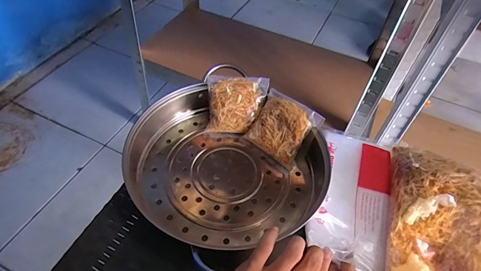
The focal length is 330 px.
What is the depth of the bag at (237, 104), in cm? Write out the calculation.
Endpoints: (207, 85), (269, 85)
Real size ≈ 9.7 cm
Size in pixels = 269 - 207 = 62 px
Depth = focal length × real size / size in pixels = 330 × 9.7 / 62 = 51.6 cm
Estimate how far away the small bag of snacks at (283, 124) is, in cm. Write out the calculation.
Endpoints: (299, 102), (265, 153)
Real size ≈ 9.1 cm
Size in pixels = √((299 - 265)² + (153 - 102)²) = 61 px
Depth = focal length × real size / size in pixels = 330 × 9.1 / 61 = 49.2 cm
